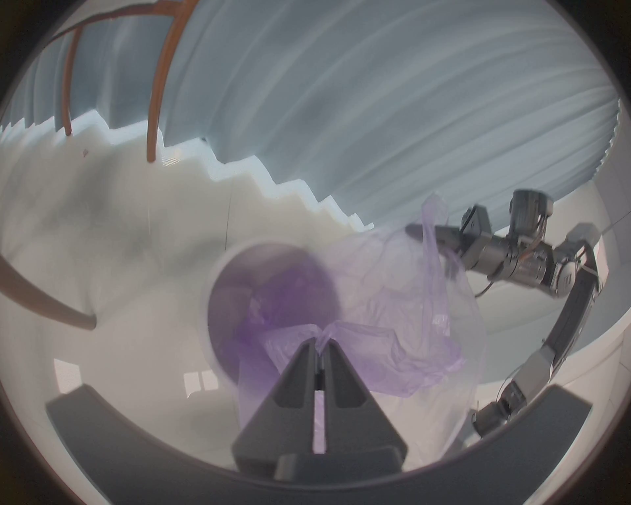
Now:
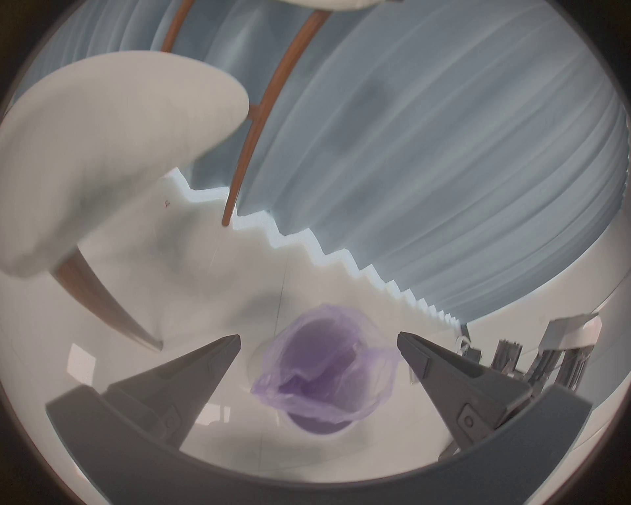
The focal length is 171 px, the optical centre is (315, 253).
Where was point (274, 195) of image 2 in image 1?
[209, 115]
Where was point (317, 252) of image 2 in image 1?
[266, 181]
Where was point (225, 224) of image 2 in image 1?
[151, 159]
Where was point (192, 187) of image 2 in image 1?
[112, 127]
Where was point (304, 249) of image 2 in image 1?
[251, 179]
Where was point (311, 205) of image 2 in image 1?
[253, 119]
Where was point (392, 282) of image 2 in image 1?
[355, 216]
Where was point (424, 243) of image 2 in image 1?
[388, 170]
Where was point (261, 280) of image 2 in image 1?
[200, 219]
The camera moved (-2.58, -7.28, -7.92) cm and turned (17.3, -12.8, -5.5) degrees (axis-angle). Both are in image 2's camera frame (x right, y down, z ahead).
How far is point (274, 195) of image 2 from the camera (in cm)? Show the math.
Same point in image 1: (209, 115)
Lens distortion: too large to triangulate
Depth by eye ≈ 58.3 cm
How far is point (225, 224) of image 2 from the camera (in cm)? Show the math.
Same point in image 1: (151, 159)
Lens distortion: too large to triangulate
Depth by eye ≈ 55.8 cm
